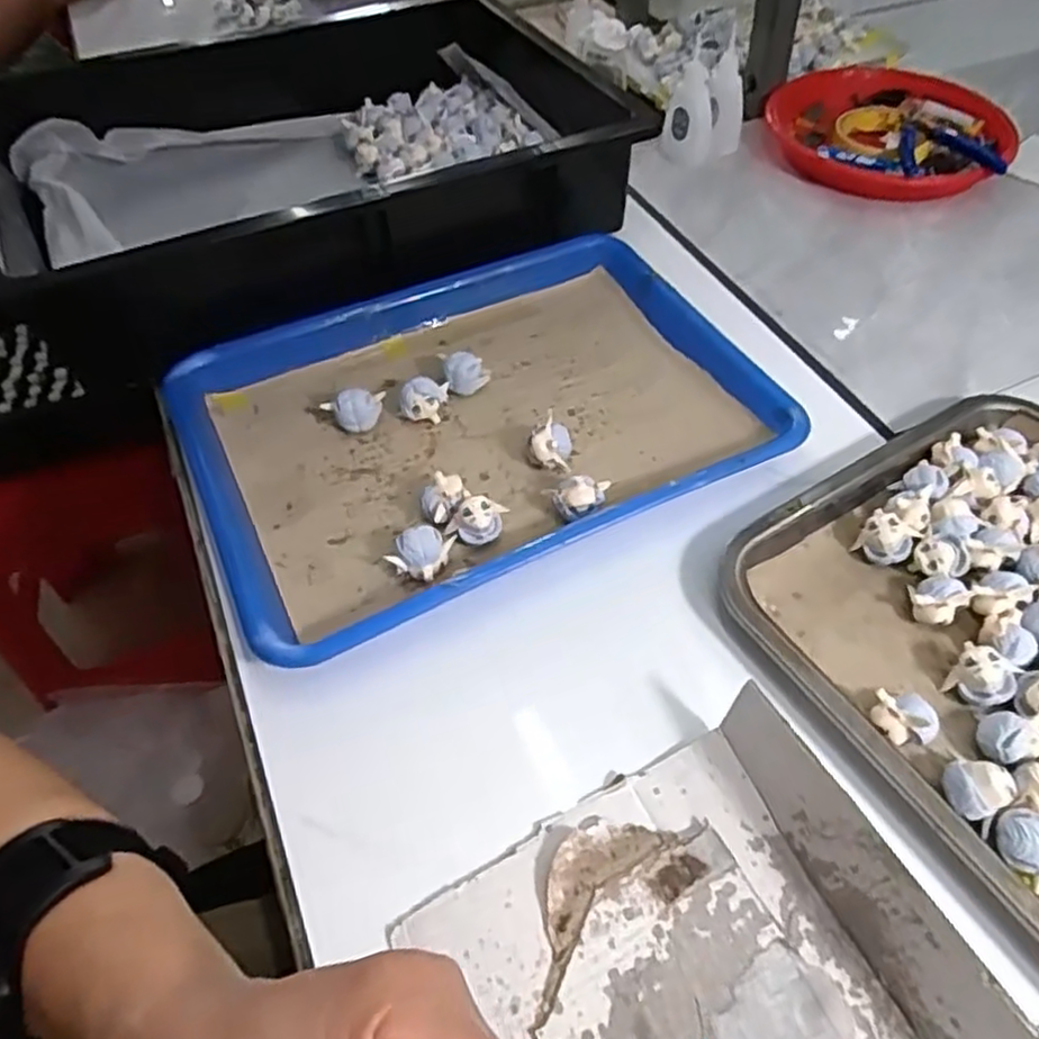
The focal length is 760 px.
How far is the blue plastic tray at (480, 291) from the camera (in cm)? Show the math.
Edges: (233, 616), (773, 377)
Actual size ≈ 36.8 cm
Size in pixels = √((773 − 233)² + (616 − 377)²) = 591 px
Distance from the camera = focal length × actual size / size in pixels = 760 × 36.8 / 591 = 47.3 cm
